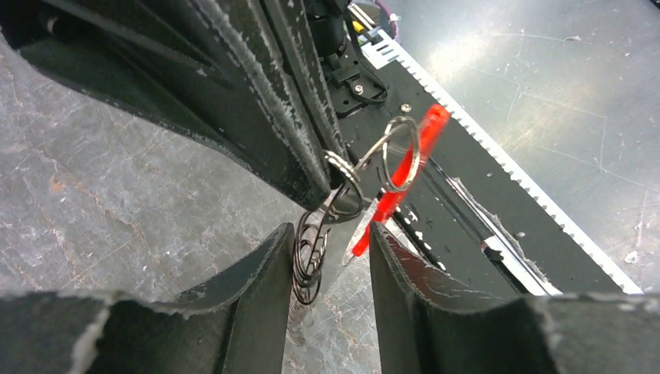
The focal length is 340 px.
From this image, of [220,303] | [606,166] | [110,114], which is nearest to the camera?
[220,303]

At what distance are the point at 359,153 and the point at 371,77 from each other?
9.3 centimetres

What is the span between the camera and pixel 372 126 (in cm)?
35.7

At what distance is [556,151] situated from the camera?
33.6cm

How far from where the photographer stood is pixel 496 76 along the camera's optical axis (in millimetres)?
376

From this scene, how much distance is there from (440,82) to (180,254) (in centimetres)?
32.4

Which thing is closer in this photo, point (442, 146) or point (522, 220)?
point (522, 220)

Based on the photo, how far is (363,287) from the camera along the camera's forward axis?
294 millimetres

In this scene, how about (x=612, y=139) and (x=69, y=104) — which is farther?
(x=69, y=104)

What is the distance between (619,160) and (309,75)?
0.384 meters

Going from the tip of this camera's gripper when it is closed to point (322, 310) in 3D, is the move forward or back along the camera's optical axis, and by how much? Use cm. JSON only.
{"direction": "forward", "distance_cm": 13.8}

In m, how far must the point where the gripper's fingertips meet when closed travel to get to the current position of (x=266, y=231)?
0.181

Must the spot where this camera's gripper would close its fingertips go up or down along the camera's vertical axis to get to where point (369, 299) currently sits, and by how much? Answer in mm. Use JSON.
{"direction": "down", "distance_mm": 77}

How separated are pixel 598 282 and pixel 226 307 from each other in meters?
0.335

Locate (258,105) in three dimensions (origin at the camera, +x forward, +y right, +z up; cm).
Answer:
(6.6, -1.5, 1.6)

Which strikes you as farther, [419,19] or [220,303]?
[419,19]

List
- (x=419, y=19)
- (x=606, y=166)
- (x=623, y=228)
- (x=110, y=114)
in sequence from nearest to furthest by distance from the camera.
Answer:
(x=623, y=228), (x=606, y=166), (x=110, y=114), (x=419, y=19)

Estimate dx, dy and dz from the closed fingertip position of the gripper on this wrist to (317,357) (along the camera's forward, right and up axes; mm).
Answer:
(124, -13, -119)

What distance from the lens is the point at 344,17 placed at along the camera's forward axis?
36.7 cm

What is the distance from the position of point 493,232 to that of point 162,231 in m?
0.311

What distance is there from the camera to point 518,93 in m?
0.366

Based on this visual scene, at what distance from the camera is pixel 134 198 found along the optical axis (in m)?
0.337

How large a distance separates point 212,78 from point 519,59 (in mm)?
415

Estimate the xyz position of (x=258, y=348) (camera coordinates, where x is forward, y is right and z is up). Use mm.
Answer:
(77, -18, -37)

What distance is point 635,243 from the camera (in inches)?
11.66

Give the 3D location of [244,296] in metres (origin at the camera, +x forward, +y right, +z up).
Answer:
(0.073, -0.020, -0.024)

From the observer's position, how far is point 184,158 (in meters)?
0.352
